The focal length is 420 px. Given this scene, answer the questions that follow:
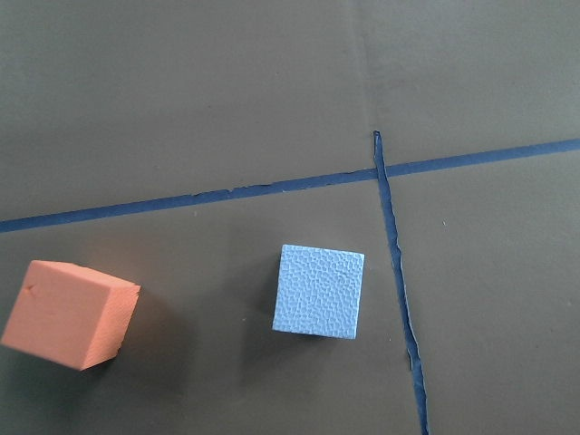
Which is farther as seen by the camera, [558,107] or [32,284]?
[558,107]

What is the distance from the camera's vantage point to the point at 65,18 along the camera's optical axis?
1.275 ft

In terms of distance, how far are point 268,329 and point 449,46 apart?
304 millimetres

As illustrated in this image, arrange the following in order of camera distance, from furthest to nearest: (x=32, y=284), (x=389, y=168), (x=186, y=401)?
(x=389, y=168)
(x=186, y=401)
(x=32, y=284)

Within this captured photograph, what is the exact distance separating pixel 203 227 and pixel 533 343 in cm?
29.7

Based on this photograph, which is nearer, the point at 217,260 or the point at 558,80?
the point at 217,260

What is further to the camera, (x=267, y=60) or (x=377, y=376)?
(x=267, y=60)

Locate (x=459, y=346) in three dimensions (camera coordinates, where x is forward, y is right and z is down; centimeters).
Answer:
(35.4, 14.2, 10.6)

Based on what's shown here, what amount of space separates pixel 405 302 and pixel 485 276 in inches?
2.87

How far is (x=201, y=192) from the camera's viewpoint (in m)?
0.369

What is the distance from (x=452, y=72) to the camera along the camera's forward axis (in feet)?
1.267

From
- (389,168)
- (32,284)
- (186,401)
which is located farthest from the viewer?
(389,168)

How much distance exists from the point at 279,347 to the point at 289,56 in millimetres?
259

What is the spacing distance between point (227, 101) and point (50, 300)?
21.5cm

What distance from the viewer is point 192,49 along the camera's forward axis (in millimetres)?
386

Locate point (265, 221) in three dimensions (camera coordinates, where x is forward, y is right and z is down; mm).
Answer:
(366, -22, 1)

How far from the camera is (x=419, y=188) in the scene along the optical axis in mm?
372

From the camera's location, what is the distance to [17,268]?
35.8 cm

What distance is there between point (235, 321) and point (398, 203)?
17.3 cm

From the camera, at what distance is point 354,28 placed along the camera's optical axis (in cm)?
39.1

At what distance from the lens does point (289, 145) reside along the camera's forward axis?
375 millimetres

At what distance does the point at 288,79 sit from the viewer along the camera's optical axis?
1.257 feet

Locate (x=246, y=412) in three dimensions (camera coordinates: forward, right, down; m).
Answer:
(0.345, -0.036, 0.158)
